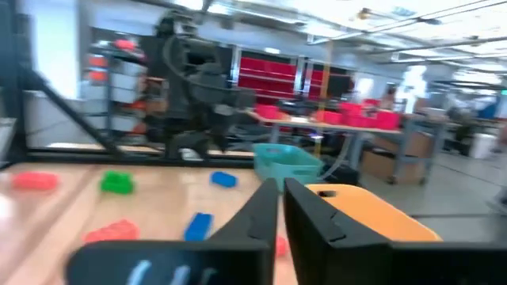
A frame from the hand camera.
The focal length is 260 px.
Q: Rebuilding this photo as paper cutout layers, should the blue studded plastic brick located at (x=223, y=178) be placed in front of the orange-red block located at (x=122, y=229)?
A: No
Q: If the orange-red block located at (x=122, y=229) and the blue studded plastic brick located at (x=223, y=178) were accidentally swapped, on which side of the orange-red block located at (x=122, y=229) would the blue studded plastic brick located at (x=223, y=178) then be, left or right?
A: Left
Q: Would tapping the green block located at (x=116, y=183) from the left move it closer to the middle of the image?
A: Yes
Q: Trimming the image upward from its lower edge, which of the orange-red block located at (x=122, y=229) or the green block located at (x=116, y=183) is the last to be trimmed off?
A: The green block
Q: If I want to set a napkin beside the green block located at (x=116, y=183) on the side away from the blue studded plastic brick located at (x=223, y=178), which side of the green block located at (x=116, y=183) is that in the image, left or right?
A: Left
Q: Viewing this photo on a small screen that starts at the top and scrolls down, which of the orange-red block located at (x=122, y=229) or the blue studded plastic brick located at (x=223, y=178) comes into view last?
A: The orange-red block
